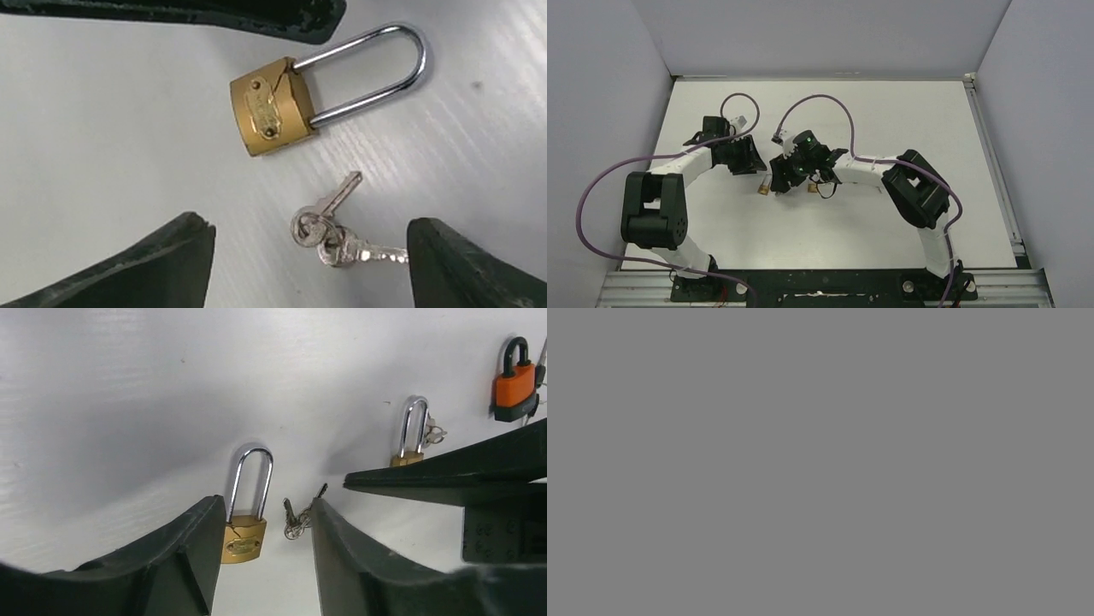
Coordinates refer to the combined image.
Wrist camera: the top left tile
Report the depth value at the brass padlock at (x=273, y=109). It's 186mm away.
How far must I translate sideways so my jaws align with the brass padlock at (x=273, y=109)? 14mm to the left to line up with the brass padlock at (x=273, y=109).
